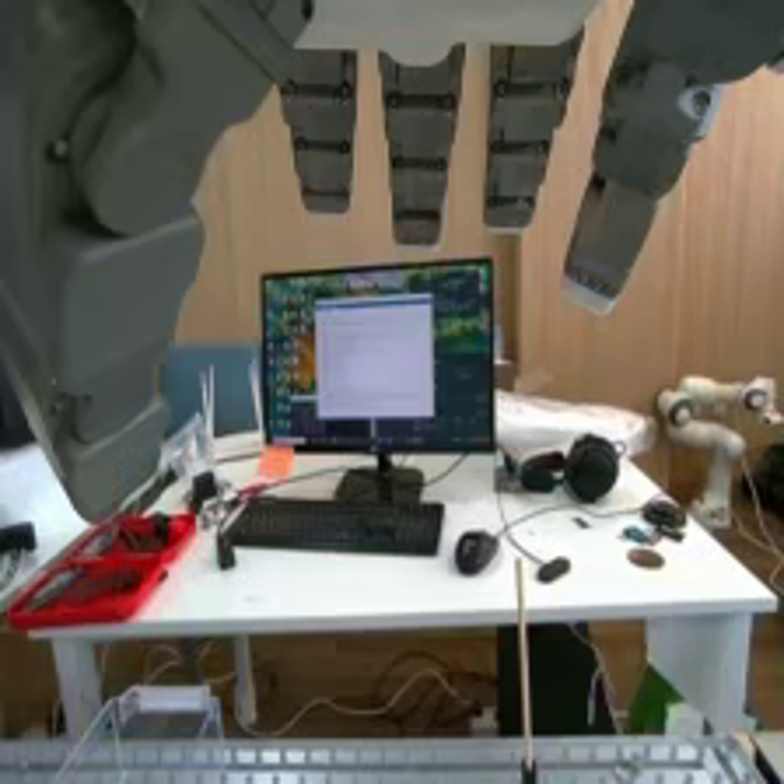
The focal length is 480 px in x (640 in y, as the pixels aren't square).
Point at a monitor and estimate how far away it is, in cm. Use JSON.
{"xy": [376, 362], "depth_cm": 108.8}
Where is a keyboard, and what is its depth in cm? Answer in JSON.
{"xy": [274, 523], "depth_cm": 99.0}
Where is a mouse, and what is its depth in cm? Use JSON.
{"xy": [474, 551], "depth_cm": 83.3}
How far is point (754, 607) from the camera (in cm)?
72.9
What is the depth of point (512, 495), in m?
1.08
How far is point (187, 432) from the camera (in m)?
1.17
